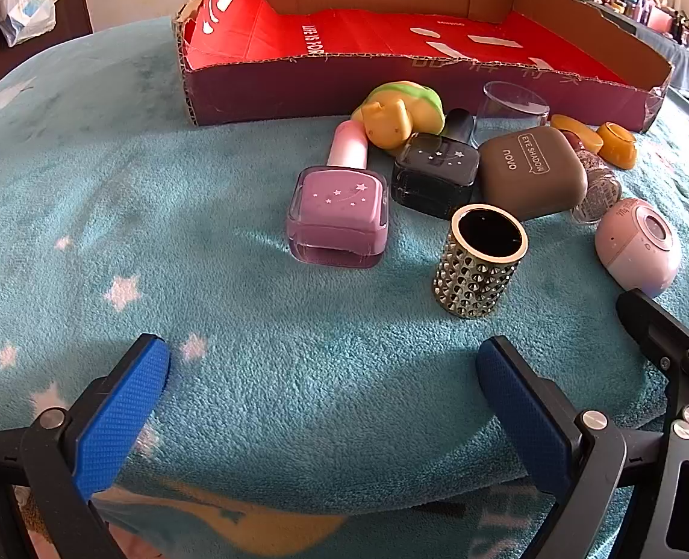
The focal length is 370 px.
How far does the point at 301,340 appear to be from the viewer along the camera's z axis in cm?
11.3

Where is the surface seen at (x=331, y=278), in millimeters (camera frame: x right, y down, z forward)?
(-4, 0, 129)

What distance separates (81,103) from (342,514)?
0.31 metres

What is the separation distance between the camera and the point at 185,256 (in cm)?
13.1

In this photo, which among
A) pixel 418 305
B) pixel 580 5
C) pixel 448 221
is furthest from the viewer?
pixel 580 5

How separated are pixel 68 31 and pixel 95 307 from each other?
1399 mm

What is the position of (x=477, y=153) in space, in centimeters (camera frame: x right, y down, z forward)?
(6.0, -5.4, 15.2)

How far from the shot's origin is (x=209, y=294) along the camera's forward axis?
12.1cm

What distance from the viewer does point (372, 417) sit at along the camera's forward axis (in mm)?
100

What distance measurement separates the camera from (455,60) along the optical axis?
6.38 inches

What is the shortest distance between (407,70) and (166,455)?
195mm

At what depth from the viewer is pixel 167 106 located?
20.4 centimetres

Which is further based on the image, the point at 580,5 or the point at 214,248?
the point at 580,5

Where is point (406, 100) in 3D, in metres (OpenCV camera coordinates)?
(0.029, -0.080, 0.153)

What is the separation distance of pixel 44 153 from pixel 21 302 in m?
0.13

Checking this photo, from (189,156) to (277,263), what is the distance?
0.09 m

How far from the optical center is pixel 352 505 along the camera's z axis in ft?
0.30

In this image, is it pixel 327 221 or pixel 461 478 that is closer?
pixel 461 478

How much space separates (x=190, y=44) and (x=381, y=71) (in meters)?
0.10

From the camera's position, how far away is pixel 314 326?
4.60 inches

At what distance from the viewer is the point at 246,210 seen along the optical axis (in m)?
0.15

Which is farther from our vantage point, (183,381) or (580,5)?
(580,5)

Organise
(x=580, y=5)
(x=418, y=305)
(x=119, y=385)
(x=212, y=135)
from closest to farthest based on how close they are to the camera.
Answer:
1. (x=119, y=385)
2. (x=418, y=305)
3. (x=212, y=135)
4. (x=580, y=5)
